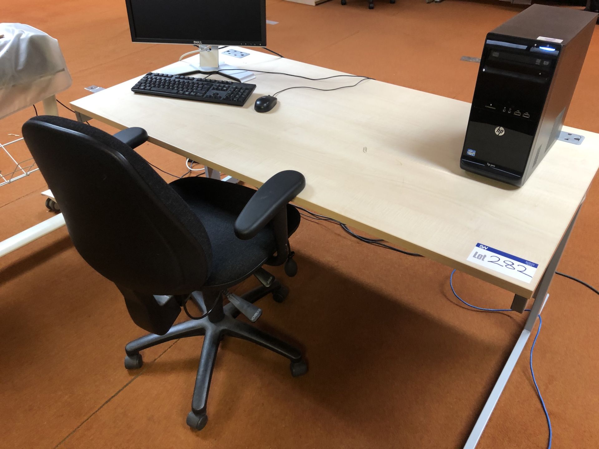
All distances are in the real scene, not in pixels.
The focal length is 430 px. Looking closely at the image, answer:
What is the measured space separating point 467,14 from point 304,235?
13.3 feet

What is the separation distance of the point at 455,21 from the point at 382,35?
933mm

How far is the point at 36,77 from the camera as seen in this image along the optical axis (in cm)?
143

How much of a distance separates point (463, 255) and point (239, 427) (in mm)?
924

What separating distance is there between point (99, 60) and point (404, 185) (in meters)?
3.59

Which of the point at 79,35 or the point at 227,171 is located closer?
the point at 227,171

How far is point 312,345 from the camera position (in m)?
1.58

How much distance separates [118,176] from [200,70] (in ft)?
3.52

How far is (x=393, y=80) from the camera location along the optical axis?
3326 mm

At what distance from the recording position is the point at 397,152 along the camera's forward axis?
3.88ft

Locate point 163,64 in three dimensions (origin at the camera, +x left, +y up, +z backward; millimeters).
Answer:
(1145, 1346, -3588)

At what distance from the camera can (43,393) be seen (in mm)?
1438

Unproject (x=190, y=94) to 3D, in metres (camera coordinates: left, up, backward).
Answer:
(0.38, 0.45, -1.48)

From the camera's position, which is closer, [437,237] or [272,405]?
[437,237]

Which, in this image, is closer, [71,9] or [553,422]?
[553,422]

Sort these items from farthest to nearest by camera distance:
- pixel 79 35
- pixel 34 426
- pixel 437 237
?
pixel 79 35 > pixel 34 426 > pixel 437 237

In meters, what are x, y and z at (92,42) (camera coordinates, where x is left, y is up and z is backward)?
(1.99, 1.75, -4.11)

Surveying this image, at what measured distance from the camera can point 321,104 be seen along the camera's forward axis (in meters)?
1.44

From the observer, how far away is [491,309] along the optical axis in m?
1.68

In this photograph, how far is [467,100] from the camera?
3020mm

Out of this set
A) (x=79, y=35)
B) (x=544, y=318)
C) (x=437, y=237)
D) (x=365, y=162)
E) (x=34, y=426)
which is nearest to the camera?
(x=437, y=237)

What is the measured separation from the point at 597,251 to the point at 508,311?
578mm

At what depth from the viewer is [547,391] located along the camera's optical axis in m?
1.42
